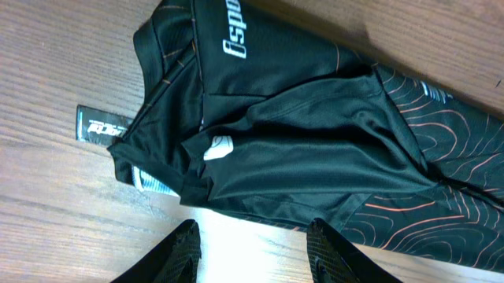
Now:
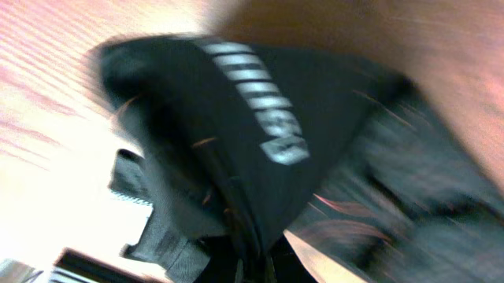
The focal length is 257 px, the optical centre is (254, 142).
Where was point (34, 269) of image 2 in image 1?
out of view
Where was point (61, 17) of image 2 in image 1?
out of view
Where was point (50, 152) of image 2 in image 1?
out of view
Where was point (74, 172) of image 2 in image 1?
out of view
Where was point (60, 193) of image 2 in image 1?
out of view
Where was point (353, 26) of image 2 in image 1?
out of view
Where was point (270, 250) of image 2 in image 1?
on the gripper
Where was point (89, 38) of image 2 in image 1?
out of view
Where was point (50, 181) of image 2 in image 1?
out of view
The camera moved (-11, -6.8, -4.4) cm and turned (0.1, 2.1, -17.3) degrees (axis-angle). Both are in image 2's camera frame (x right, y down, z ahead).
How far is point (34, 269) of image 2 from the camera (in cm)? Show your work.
Same point in image 1: out of view, so can't triangulate
Estimated depth ≈ 32.9 cm
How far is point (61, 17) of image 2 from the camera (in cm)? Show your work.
Same point in image 1: out of view, so can't triangulate
Estimated depth ≈ 18.8 cm
